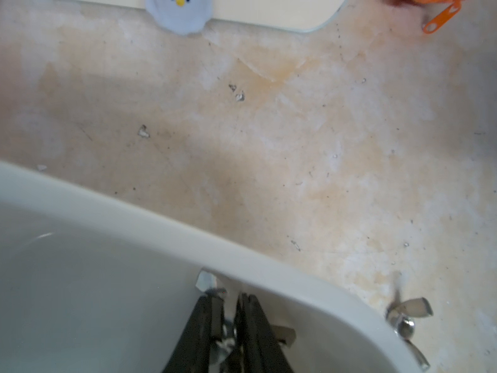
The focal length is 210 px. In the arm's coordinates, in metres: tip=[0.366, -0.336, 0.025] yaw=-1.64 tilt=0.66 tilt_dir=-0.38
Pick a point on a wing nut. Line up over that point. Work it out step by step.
Wing nut: at (225, 343)
Where the gripper would land: (232, 305)
Gap right in the picture ≈ -0.007 m
Gap up in the picture ≈ -0.005 m
Picture right, in the arm's axes = (cos(yaw), sin(yaw)) = (cos(-1.64), sin(-1.64)) = (-0.069, -0.998)
Picture up, in the arm's axes = (-sin(yaw), cos(yaw)) = (0.998, -0.069)
Move = gap right * picture right + gap up * picture up = -0.007 * (-0.069, -0.998) + (-0.005) * (0.998, -0.069) = (-0.005, 0.007) m
New position = tip + move = (0.366, -0.336) + (-0.005, 0.007) = (0.361, -0.329) m
Distance to move = sqrt((-0.005)^2 + 0.007^2) = 0.009 m
Lined up before moving (within 0.02 m)? 0.009 < 0.02, so yes
